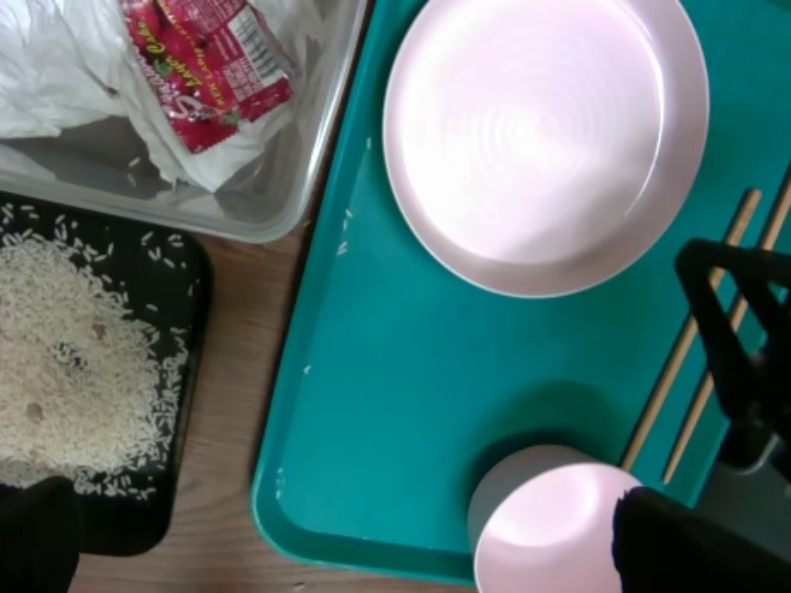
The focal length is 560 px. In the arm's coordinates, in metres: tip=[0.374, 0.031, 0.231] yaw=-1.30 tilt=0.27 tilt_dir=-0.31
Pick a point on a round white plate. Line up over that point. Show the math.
Round white plate: pixel (545, 112)
Going straight down, the gripper lands at: (286, 278)
Error right in the picture ~ 0.149 m
Error up in the picture ~ 0.095 m
Picture right, in the arm's axes = (cos(yaw), sin(yaw)) = (cos(-1.30), sin(-1.30)) = (0.267, -0.964)
Picture up, in the arm's axes = (-sin(yaw), cos(yaw)) = (0.964, 0.267)
Move = error right * picture right + error up * picture up = 0.149 * (0.267, -0.964) + 0.095 * (0.964, 0.267) = (0.131, -0.118) m
New position = tip + move = (0.374, 0.031) + (0.131, -0.118) = (0.505, -0.087) m
Length of the move = sqrt(0.131**2 + (-0.118)**2) = 0.176 m
Lined up already (within 0.02 m)? 0.176 >= 0.02, so no
